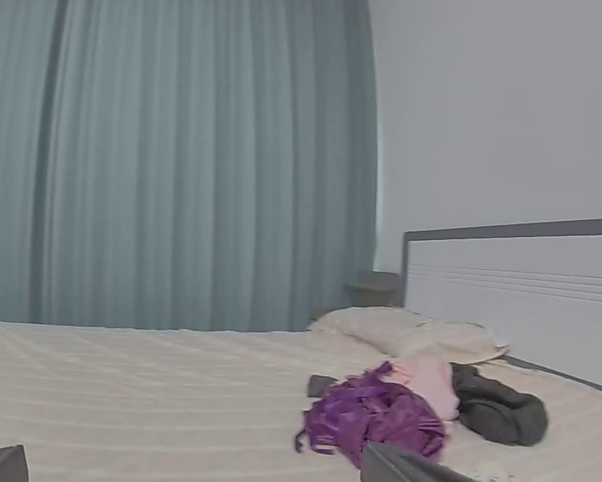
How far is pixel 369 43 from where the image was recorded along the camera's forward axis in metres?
2.150

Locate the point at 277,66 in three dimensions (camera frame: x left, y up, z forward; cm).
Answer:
(9.2, 94.1, 192.2)

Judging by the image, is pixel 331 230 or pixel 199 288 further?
pixel 331 230

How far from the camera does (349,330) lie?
1436 millimetres

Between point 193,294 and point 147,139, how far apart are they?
2.610ft

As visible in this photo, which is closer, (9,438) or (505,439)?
(9,438)

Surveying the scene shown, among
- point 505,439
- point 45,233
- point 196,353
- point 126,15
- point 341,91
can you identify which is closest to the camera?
point 505,439

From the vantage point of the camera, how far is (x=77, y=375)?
0.747m

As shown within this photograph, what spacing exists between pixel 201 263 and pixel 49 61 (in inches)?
52.36

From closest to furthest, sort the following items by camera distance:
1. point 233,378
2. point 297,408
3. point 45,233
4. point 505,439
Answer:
point 505,439
point 297,408
point 233,378
point 45,233

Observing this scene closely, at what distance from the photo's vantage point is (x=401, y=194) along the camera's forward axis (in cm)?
191.8

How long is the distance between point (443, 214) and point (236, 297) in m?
1.020

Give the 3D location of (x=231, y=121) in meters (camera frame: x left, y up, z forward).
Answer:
(0.332, 0.608, 1.813)

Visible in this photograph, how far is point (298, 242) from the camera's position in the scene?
76.92 inches

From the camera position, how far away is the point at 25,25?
1.446 m

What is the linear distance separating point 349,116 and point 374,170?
32.7 centimetres

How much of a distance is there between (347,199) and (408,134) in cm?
46.5

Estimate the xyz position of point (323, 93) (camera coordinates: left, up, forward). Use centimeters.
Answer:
(-14.8, 81.2, 202.5)

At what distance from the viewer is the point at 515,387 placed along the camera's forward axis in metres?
0.943

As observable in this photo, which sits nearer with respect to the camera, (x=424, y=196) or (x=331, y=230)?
(x=424, y=196)

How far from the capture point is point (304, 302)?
1985 mm

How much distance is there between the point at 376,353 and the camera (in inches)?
47.78

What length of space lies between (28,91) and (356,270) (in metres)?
1.998
